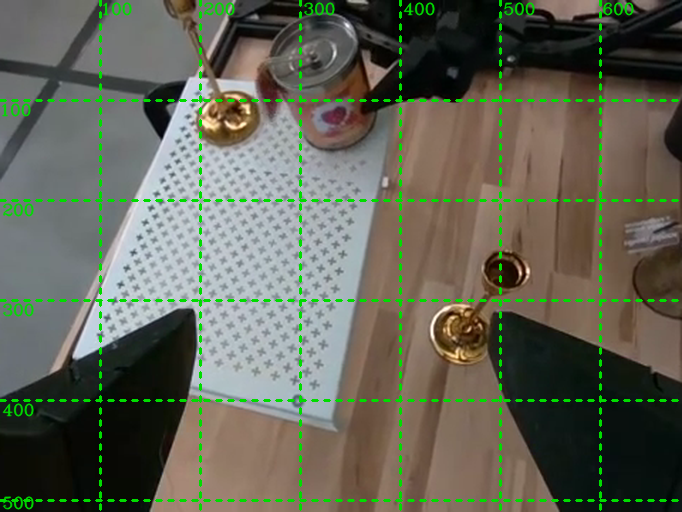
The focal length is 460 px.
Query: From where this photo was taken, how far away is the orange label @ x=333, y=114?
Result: 0.39 m
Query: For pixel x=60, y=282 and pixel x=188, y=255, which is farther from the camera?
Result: Pixel x=60, y=282
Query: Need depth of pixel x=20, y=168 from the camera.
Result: 1.75 m
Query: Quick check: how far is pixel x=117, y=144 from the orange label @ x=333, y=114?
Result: 1.65 m
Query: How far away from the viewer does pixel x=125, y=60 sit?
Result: 1.94 m
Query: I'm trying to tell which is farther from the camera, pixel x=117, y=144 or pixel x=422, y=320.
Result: Pixel x=117, y=144
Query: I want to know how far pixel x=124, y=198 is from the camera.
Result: 1.65 m
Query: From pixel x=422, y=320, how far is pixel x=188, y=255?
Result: 0.27 m
